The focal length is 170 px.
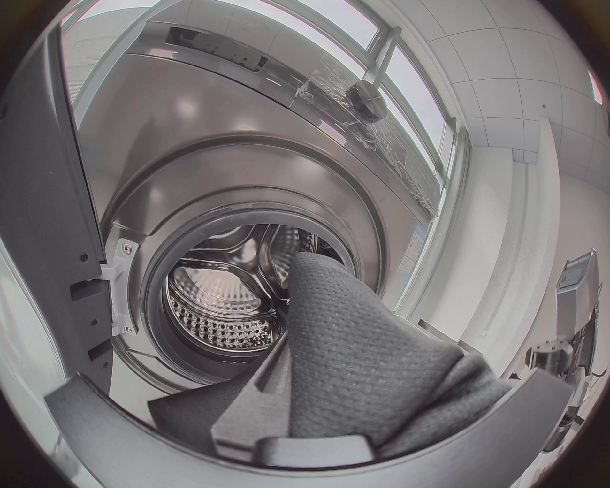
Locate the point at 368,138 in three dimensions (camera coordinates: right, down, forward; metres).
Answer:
(0.083, -0.140, 0.189)

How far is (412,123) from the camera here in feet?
4.09

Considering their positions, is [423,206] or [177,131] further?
[423,206]

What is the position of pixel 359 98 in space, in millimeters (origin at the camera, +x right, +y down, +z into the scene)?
(69, -185, 163)

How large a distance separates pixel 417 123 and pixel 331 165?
1898 mm

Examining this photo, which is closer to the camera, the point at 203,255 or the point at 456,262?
the point at 203,255

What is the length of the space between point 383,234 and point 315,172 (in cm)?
16.0

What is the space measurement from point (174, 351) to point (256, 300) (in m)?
0.36

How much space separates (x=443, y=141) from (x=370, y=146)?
2492 millimetres

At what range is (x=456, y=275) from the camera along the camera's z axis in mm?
1539

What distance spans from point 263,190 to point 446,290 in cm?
233.6

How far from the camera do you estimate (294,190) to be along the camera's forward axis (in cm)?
18.8

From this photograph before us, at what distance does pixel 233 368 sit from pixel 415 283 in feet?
7.09

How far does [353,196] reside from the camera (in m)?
0.22

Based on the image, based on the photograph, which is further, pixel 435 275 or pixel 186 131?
pixel 435 275

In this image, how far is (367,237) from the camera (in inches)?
10.17

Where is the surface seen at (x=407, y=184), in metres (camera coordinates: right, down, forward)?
(0.177, -0.103, 0.249)

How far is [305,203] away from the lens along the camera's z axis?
19.7 centimetres

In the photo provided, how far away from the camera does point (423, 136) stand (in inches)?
53.36

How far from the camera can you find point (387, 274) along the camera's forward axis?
0.31 metres

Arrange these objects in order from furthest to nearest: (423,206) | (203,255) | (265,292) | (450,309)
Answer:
(450,309) → (265,292) → (203,255) → (423,206)

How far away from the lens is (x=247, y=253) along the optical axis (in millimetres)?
463

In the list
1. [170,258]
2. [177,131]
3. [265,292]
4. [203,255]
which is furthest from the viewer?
[265,292]
